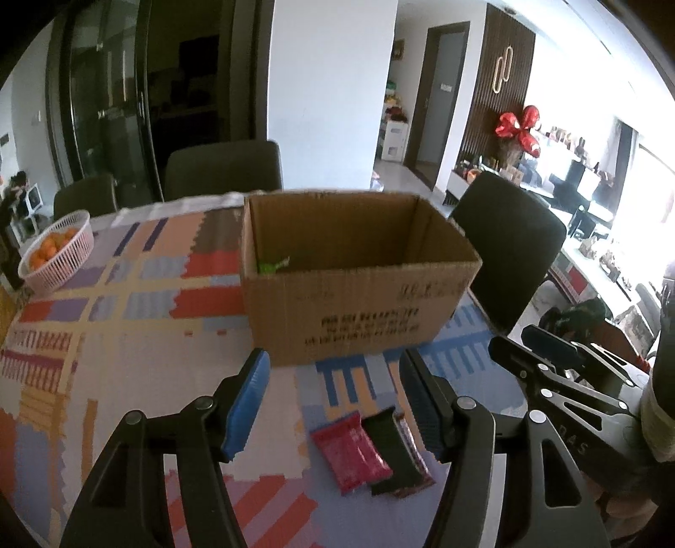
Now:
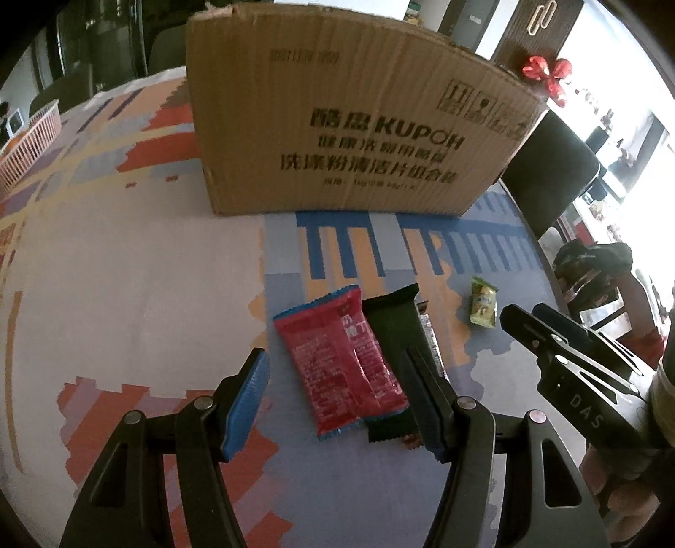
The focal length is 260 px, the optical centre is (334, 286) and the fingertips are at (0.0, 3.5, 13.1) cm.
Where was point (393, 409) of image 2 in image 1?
[384, 476]
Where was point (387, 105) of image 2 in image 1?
[365, 308]
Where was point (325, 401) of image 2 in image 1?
[344, 475]
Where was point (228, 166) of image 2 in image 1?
[273, 347]
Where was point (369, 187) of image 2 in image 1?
[362, 344]
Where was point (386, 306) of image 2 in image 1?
[375, 421]
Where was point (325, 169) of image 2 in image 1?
[332, 341]
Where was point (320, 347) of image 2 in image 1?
[338, 446]
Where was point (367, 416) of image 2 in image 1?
[369, 481]
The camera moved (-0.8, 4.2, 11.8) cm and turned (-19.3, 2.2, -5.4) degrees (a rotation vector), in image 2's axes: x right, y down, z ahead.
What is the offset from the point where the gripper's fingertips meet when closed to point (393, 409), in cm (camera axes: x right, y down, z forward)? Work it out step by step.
Same point in image 1: (384, 476)
Lens distortion: too large to triangulate
Estimated depth ≈ 12.9 cm
Right of the camera ≈ 3.2 cm
Down from the camera ≈ 6.8 cm
Offset = (right, down, depth) - fingertips = (3.2, 6.8, 12.9) - (0.0, 3.5, 13.1) = (3.2, 3.3, -0.2) cm
Between the fingers? no
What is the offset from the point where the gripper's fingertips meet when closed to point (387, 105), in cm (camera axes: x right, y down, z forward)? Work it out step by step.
Same point in image 1: (365, 308)
Lens distortion: too large to triangulate
Estimated depth ≈ 11.6 cm
Right of the camera ≈ 2.9 cm
Down from the camera ≈ -10.0 cm
Offset = (right, down, depth) - fingertips = (2.9, -10.0, 11.6) - (0.0, 3.5, 13.1) = (2.9, -13.5, -1.5) cm
Between the fingers? no
